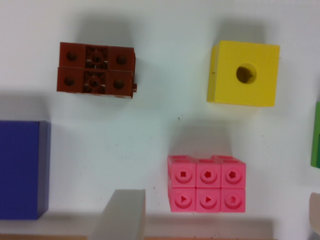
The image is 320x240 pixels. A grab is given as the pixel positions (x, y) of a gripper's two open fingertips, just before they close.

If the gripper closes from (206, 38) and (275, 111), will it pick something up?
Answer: Yes

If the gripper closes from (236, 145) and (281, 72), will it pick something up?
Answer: No

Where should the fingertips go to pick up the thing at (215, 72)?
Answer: [[197, 72], [279, 80]]

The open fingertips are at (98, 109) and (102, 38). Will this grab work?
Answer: Yes

